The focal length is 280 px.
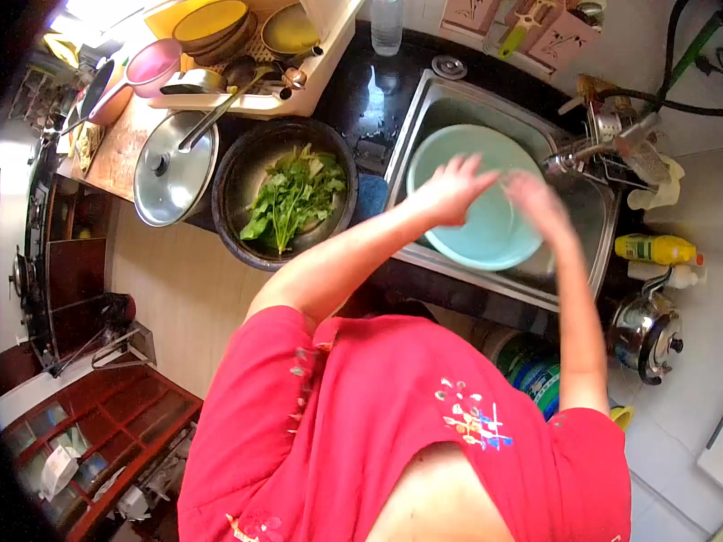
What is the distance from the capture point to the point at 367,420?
191 millimetres

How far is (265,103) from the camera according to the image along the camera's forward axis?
15.10 inches

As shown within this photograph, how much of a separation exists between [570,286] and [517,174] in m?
0.194

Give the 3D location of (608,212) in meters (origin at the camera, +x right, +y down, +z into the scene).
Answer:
(0.652, -0.164, 0.508)

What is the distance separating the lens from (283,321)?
0.226m

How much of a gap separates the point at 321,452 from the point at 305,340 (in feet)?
0.316

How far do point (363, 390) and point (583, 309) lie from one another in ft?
0.999

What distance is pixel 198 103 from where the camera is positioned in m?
0.388

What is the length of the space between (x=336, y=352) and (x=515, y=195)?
1.129 feet

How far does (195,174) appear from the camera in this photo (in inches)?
22.31

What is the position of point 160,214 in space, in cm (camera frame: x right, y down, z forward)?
(-43.3, -12.0, 46.8)

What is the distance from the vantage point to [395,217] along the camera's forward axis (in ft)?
1.006

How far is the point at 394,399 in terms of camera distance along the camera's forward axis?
0.695 feet

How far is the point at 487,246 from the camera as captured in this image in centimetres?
62.7

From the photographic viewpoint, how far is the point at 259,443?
151 millimetres

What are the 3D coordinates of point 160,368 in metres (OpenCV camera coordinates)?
(-1.623, 0.744, 1.671)
